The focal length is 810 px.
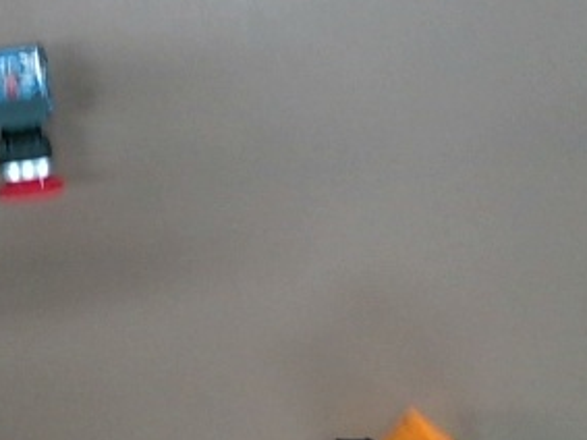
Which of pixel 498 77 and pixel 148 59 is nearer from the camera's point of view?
pixel 148 59

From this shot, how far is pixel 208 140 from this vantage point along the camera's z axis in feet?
1.438

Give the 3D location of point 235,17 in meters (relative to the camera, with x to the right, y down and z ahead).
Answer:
(-0.031, -0.108, 0.424)

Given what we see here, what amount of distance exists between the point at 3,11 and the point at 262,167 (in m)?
0.164

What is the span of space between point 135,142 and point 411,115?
152 millimetres

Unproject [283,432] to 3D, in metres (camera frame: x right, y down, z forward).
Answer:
(-0.008, 0.125, 0.491)

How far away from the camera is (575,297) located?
1.644 feet

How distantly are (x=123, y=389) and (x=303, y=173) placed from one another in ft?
0.535

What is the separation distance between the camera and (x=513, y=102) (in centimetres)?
46.4

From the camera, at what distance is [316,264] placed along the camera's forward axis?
18.42 inches

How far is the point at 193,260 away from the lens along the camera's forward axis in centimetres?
45.4

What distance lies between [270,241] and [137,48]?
13.1cm

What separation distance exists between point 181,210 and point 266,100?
0.252 ft

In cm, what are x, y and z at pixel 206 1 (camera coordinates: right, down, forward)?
(-4.6, -11.6, 41.9)

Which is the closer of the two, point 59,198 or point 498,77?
point 59,198

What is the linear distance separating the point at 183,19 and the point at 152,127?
0.061 metres

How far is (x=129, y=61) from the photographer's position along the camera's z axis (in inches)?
16.52

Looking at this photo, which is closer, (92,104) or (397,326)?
(92,104)

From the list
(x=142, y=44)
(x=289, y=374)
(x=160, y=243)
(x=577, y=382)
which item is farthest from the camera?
(x=577, y=382)

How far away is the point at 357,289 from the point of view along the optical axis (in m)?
0.476

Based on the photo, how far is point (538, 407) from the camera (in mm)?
515

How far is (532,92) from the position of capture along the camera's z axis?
464 millimetres

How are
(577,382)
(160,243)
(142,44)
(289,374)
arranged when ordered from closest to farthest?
(142,44)
(160,243)
(289,374)
(577,382)
